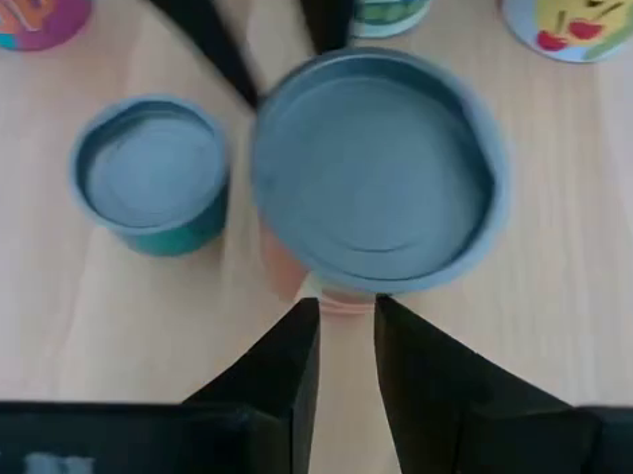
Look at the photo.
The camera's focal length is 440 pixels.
In image terms, to be aligned with the gripper, the pink can at pixel (28, 19) must travel to the right.
The shorter teal can at pixel (148, 164) is the target; the vertical direction the pink can at pixel (28, 19) needs to travel in the image is down.
To line up with the shorter teal can at pixel (148, 164), the gripper should sidestep left.
